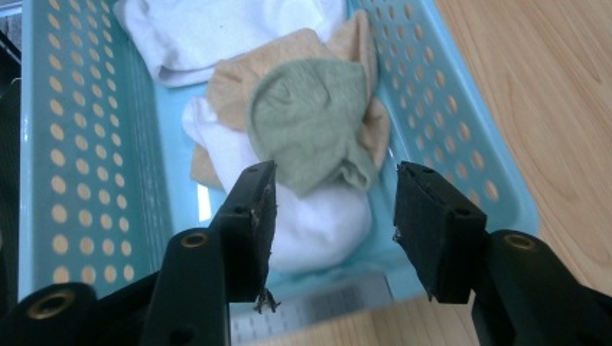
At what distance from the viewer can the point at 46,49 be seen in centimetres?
17.4

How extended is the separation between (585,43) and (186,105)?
0.306m

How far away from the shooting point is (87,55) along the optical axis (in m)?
0.207

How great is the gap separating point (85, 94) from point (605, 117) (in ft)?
1.148

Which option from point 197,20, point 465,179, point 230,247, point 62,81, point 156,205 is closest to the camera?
point 230,247

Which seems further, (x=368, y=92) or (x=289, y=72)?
(x=368, y=92)

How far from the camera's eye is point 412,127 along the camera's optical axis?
0.203 meters

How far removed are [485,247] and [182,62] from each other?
0.238 m

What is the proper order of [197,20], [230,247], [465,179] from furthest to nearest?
[197,20], [465,179], [230,247]

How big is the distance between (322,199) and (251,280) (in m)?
0.109

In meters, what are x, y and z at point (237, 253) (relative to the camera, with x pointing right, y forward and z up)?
(-0.016, 0.075, -0.019)

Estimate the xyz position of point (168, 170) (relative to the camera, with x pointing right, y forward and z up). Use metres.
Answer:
(-0.099, 0.226, 0.001)

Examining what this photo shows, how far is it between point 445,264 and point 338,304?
57mm

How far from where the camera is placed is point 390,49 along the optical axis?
0.205 metres

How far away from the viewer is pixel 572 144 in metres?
0.215

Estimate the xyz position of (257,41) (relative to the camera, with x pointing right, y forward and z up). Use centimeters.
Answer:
(-3.7, 24.0, 10.1)

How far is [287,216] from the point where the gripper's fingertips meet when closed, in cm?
7.5

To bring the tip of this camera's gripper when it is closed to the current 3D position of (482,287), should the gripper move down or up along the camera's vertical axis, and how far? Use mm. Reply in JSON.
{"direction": "down", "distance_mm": 18}

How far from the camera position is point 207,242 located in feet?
0.225

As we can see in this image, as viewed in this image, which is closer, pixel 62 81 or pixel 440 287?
pixel 440 287

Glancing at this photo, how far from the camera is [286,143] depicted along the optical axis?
0.591 feet

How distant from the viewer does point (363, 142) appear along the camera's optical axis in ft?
0.652

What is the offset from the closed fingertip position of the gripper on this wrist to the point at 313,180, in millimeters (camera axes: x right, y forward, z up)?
(-4, 64, 2)

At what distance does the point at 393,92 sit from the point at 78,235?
205 millimetres

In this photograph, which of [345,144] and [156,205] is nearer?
[345,144]

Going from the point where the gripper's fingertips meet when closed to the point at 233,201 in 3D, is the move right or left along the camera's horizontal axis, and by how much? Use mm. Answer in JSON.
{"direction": "left", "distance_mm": 27}

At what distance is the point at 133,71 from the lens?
9.88 inches
